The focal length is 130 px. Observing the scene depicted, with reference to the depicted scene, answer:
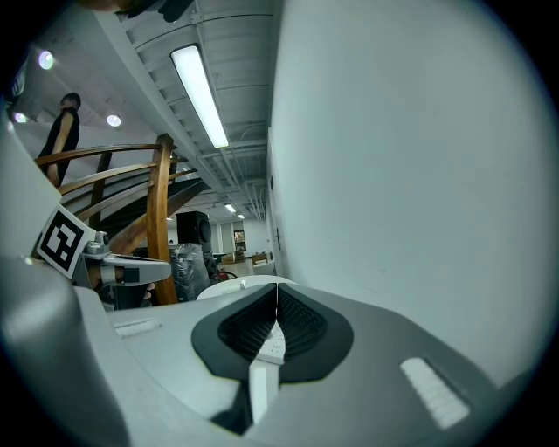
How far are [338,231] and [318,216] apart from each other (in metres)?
0.124

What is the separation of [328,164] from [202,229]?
2.621 metres

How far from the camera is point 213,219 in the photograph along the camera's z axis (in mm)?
4263

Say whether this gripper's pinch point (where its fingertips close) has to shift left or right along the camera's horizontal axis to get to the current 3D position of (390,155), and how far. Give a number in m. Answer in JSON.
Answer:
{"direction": "right", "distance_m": 0.173}

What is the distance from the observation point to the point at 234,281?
0.876 metres

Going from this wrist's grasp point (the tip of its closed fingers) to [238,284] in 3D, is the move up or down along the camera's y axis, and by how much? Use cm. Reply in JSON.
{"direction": "down", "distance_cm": 28.4}

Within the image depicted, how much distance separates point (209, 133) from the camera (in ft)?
3.840

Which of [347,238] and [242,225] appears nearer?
[347,238]

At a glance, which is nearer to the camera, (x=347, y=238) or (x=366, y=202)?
(x=366, y=202)

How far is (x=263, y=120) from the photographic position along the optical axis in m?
1.476

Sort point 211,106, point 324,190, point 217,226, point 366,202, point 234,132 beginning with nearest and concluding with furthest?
point 366,202 → point 324,190 → point 211,106 → point 234,132 → point 217,226

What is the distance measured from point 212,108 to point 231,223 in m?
3.861

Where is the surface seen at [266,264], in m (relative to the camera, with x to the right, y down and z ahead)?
(-0.306, 1.301, 3.677)

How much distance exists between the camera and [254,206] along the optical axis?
403.9cm

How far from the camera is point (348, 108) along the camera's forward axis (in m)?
0.202

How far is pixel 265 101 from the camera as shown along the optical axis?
3.896 feet

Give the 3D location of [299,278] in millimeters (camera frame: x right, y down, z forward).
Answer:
(147, 403, 850)

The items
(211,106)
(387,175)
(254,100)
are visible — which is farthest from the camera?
(254,100)

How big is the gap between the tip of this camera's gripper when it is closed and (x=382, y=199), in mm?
212

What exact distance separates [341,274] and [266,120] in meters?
1.756

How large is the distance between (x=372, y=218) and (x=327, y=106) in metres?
0.295

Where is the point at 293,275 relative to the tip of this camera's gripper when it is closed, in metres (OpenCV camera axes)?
(0.138, 0.418, 0.957)

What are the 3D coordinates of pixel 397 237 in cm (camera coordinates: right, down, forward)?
(18.2, 2.6, 15.9)

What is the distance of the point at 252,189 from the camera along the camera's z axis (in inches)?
119.73

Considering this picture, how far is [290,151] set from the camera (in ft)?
2.158

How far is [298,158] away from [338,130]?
1.020 feet

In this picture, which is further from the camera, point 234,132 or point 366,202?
point 234,132
